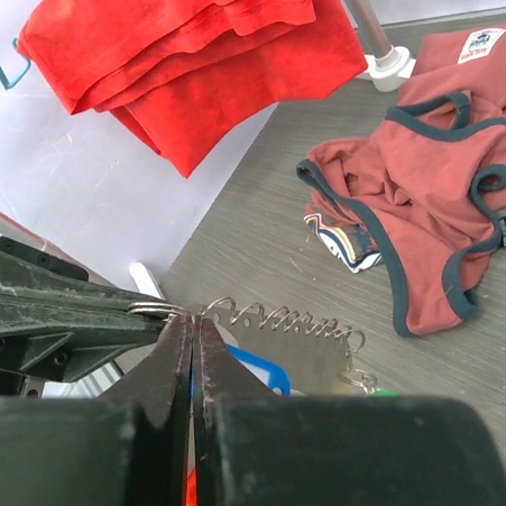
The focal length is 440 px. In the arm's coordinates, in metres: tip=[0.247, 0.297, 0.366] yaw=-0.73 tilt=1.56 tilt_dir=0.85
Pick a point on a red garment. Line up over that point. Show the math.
Red garment: at (254, 58)
Spot straight below the gripper: (474, 503)
Offset right in the image ≈ -0.018 m
Offset up in the image ≈ 0.428 m
Image right, in the arm's axes = (cos(yaw), sin(yaw)) = (cos(-0.73), sin(-0.73)) = (0.745, -0.667)
Image up, in the arm's axes = (-sin(yaw), cos(yaw)) = (0.667, 0.745)
Move = offset right × image right + offset up × image up = -0.018 × (0.745, -0.667) + 0.428 × (0.667, 0.745) = (0.272, 0.331) m
Goal = tip + move = (0.247, 0.297) + (0.272, 0.331) = (0.519, 0.628) m
Distance to move = √(0.272² + 0.331²) = 0.428 m
Already lined up (within 0.02 m)? 0.428 ≥ 0.02, so no
